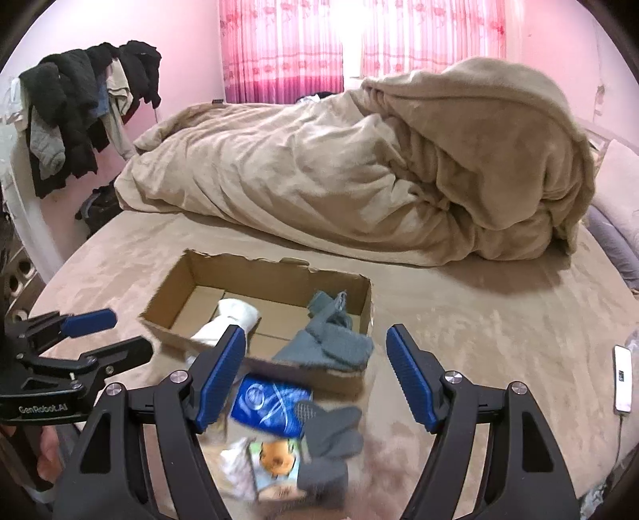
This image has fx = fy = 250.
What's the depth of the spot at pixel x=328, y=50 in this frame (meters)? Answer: 1.809 m
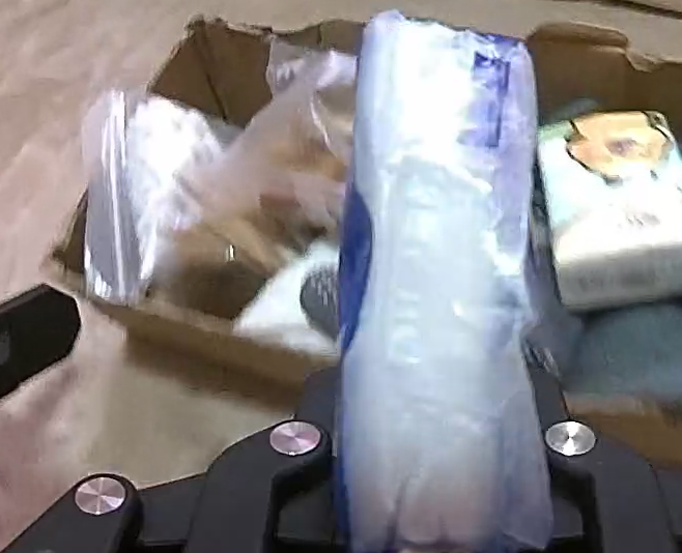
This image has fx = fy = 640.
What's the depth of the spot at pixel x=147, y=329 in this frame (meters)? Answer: 0.227 m
